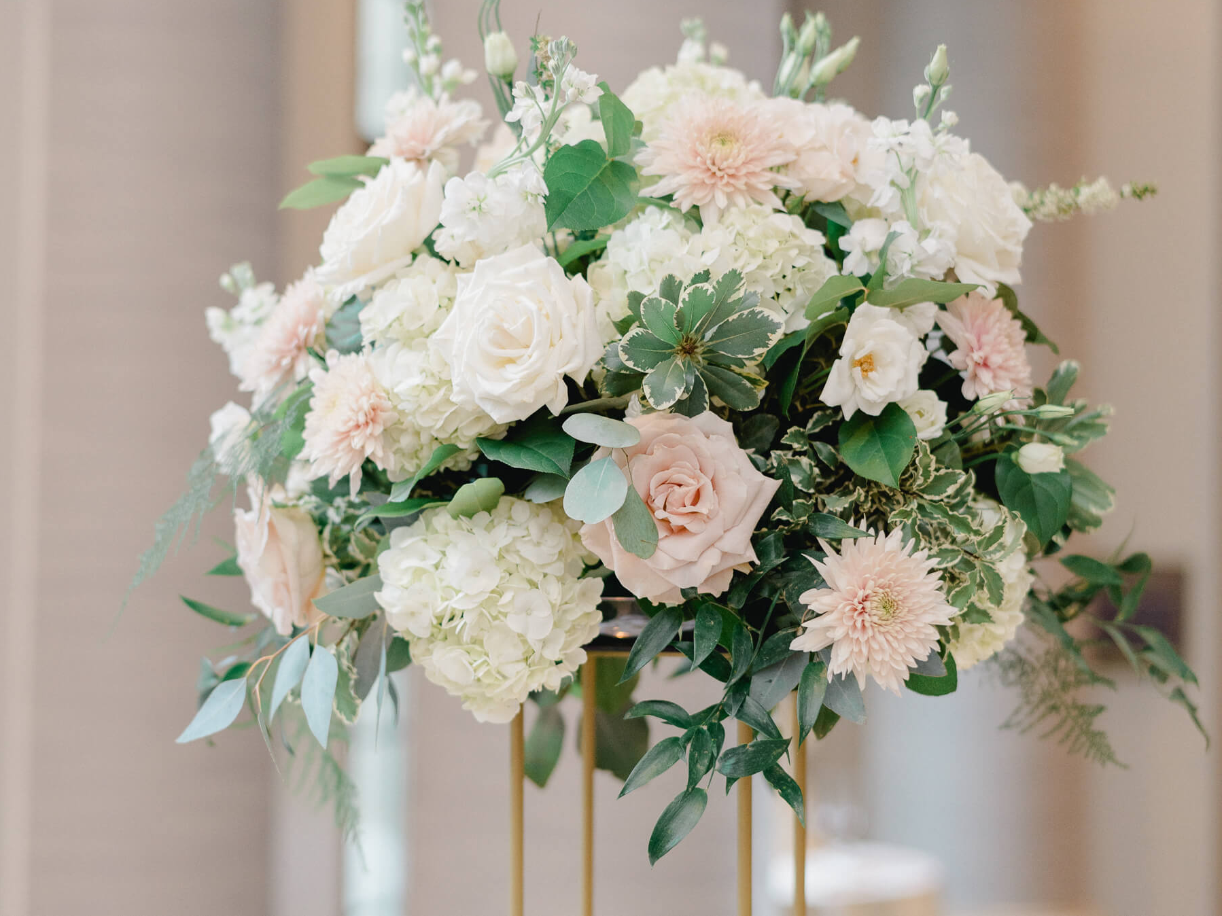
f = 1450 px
- the pink chrysanthemum @ <876, 610> width across (mm): 82
- grip width for the green leaf @ <319, 692> (mm): 20
- the white rose @ <518, 334> breadth (mm): 93
- the floral centerpiece arrangement measured width (mm): 524
- the blush pink rose @ <686, 507> grip opening (mm): 109
